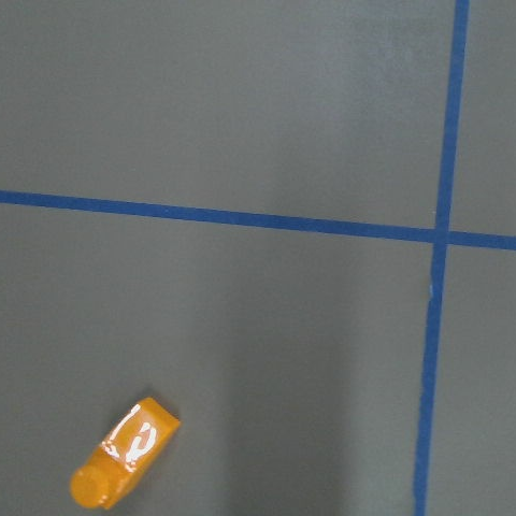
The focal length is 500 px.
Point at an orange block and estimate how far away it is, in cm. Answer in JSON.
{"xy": [133, 445], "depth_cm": 34.4}
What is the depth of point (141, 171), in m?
0.384
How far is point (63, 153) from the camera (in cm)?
39.2
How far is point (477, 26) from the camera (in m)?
0.364
